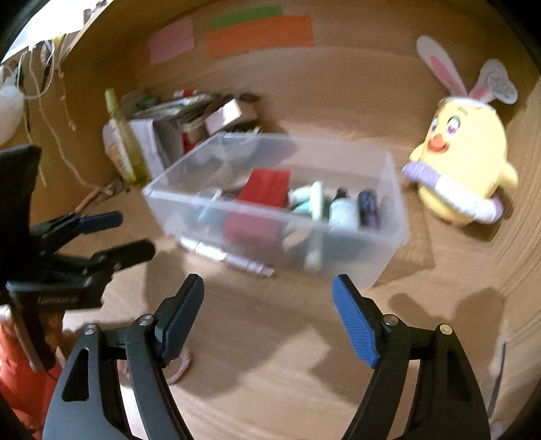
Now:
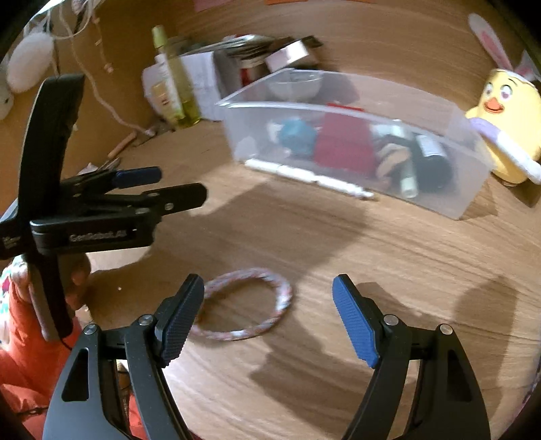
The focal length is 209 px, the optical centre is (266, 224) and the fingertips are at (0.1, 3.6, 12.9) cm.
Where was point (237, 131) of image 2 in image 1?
[161, 214]
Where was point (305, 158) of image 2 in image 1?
[219, 236]
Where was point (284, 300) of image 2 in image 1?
[186, 363]
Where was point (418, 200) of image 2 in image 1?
[323, 274]
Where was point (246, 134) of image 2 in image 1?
[169, 217]
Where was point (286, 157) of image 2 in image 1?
[205, 233]
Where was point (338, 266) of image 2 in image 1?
[232, 340]
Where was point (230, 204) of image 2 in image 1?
[157, 279]
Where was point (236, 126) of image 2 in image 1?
[159, 210]
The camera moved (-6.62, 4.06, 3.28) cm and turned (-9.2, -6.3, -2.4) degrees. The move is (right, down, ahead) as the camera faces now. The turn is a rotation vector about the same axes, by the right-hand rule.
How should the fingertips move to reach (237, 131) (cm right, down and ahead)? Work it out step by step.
Match in image 1: (161, 214)
Lens distortion: too large to triangulate
Estimated depth ≈ 19.7 cm
Right of the camera ≈ -3.0 cm
Down from the camera ≈ -9.5 cm
Offset = (right, down, depth) − fingertips = (-3.0, -9.5, 19.7) − (0.1, 3.6, 12.9) = (-3.1, -13.1, 6.8) cm
If I closed now, would that point be between the fingertips? no
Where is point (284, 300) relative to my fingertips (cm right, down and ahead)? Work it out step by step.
Match in image 1: (186, 363)
Lens distortion: too large to triangulate
Estimated depth ≈ 12.7 cm
Right of the camera ≈ 1.1 cm
Down from the camera ≈ 4.8 cm
Offset = (right, down, depth) − fingertips = (1.1, 4.8, 12.7) − (0.1, 3.6, 12.9) = (1.0, 1.2, -0.2) cm
If I closed now, would that point be between the fingertips? maybe
